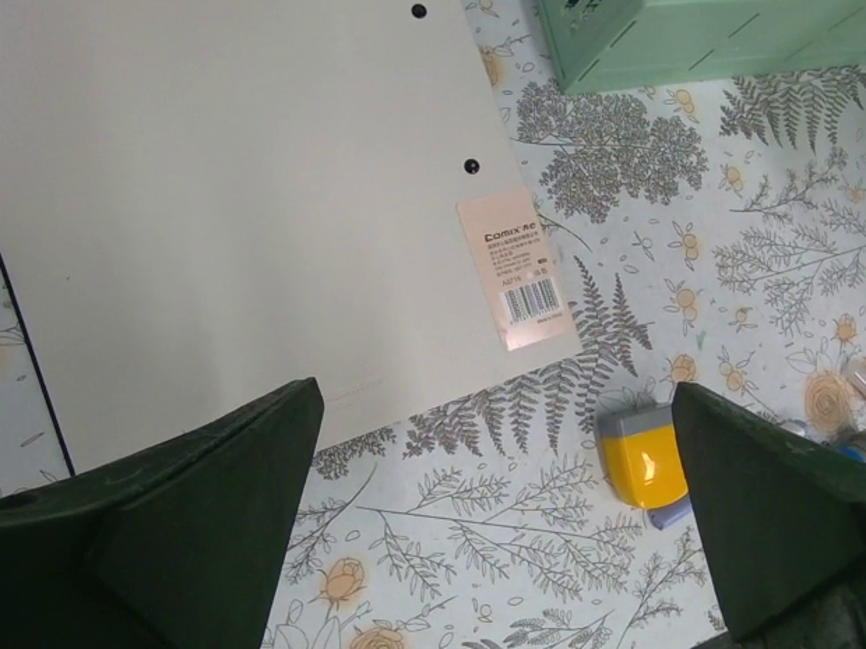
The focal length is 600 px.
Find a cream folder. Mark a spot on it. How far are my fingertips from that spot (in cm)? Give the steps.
Where the fingertips would meet: at (494, 396), depth ≈ 14.9 cm
Cream folder: at (222, 129), depth ≈ 28.1 cm
Ahead = object depth - fingertip depth = 28.1 - 14.9 = 13.2 cm
Right of the fingertips ≈ -13.0 cm
Down from the fingertips ≈ -10.9 cm
Total distance = √(ahead² + right² + down²) = √(13.2² + (-13.0)² + (-10.9)²) = 21.5 cm
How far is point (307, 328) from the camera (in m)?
0.280
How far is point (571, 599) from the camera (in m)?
0.319
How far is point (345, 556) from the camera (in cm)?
28.2
